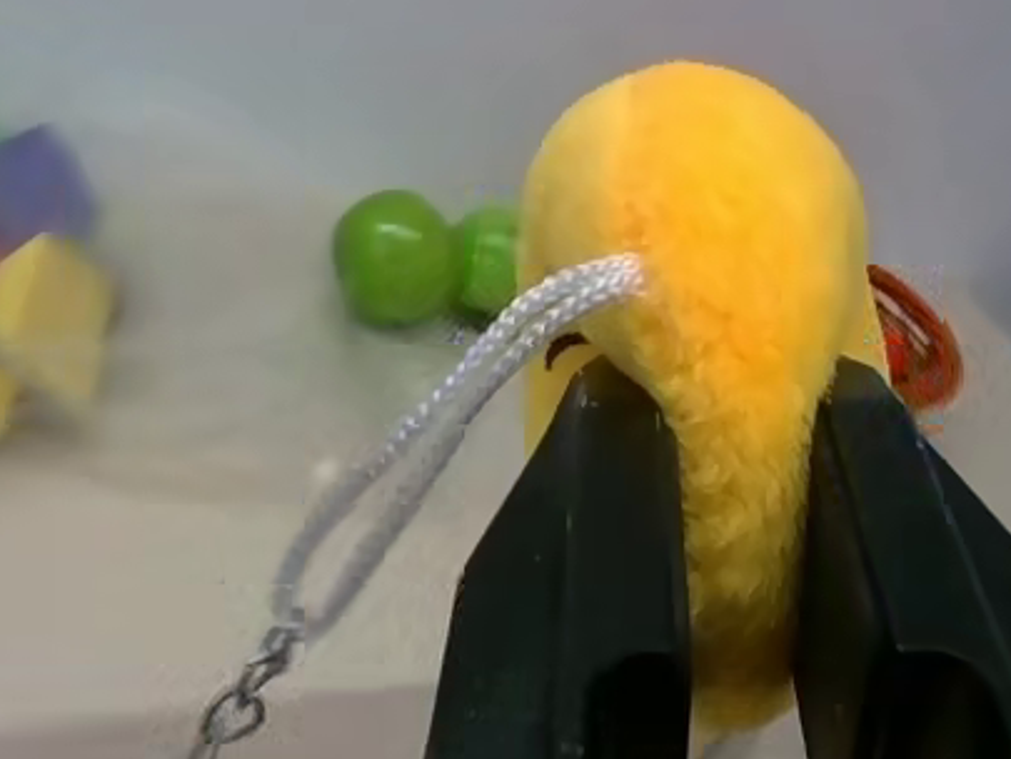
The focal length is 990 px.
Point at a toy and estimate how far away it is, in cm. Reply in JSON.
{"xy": [687, 168], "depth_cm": 8.1}
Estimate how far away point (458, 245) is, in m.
0.586
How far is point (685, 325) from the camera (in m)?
0.075
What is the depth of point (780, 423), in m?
0.074
